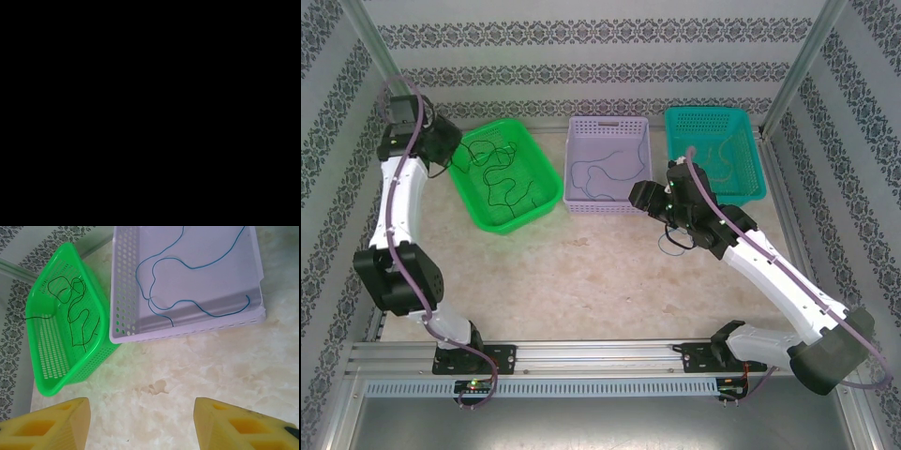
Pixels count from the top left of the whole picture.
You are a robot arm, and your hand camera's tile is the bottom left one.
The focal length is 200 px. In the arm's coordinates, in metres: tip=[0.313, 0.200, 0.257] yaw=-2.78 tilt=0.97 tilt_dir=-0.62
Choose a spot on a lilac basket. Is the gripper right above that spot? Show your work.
Lilac basket: at (126, 278)
Spot straight below the gripper: (248, 397)
Offset right in the picture ≈ -0.193 m
Offset up in the picture ≈ 0.249 m
Picture right, in the arm's axes = (cos(yaw), sin(yaw)) = (cos(-2.78), sin(-2.78)) = (-0.935, -0.354)
Picture up, in the arm's axes = (-sin(yaw), cos(yaw)) = (0.354, -0.935)
Move = offset right × picture right + offset up × picture up = -0.193 × (-0.935, -0.354) + 0.249 × (0.354, -0.935) = (0.269, -0.164) m
New position = tip + move = (0.313, 0.200) + (0.269, -0.164) = (0.582, 0.036) m
Distance to move = √(0.269² + (-0.164)²) = 0.315 m
Lined up (within 0.02 m)? 0.315 ≥ 0.02, so no
